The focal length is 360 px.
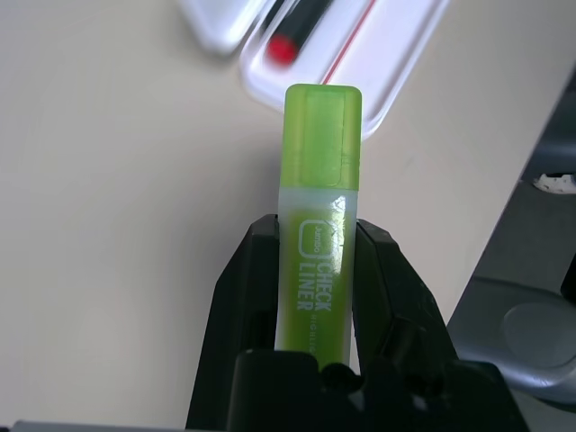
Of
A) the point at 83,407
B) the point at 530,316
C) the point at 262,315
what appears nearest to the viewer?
the point at 262,315

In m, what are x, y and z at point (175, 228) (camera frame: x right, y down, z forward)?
(-0.062, 0.006, 0.196)

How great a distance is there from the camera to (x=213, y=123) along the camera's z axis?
0.207m

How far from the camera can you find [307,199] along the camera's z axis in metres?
0.110

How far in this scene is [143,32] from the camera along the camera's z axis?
218 mm

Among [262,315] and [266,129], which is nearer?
[262,315]

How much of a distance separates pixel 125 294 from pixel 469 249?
184 mm

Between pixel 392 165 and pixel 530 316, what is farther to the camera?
pixel 530 316

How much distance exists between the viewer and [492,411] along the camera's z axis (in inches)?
2.25

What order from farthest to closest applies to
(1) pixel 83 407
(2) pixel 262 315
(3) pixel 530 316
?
(3) pixel 530 316, (1) pixel 83 407, (2) pixel 262 315

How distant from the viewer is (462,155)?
198 mm

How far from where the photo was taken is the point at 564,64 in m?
0.204

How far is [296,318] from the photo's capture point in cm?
10.8

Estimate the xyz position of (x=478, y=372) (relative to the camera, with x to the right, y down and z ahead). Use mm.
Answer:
(34, 28, 64)

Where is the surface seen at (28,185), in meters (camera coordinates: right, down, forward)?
(-0.150, -0.018, 0.204)

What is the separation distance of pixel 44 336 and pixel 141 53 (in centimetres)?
17.1

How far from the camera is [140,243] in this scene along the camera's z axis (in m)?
0.195

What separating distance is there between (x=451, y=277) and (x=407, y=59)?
0.129 meters

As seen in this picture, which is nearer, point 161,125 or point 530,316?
point 161,125

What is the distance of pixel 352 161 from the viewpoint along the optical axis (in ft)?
0.366

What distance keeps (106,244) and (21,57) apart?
13.4 cm

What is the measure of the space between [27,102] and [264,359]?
0.235 m

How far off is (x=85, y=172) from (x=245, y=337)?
177 mm
